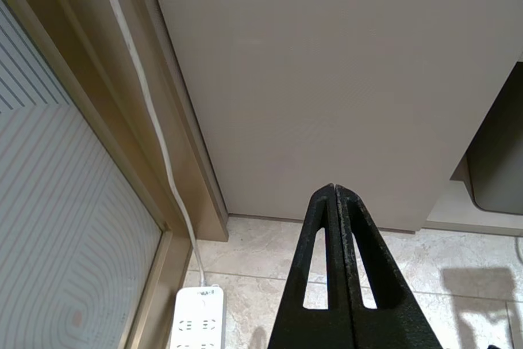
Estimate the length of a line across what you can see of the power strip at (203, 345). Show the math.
Physical size: about 9.5 cm
Edge pixels: (170, 342), (223, 347)
Size in the image = sqrt((223 - 170)^2 + (347 - 342)^2) = 53 px
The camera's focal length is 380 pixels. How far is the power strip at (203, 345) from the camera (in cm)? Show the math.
Distance = focal length * physical size / size in the image = 380 * 9.5 / 53 = 68.1 cm
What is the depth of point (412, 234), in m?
0.809
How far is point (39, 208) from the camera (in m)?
0.383
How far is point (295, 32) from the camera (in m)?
0.424
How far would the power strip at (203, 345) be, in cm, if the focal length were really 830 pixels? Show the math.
Distance = focal length * physical size / size in the image = 830 * 9.5 / 53 = 148.8 cm
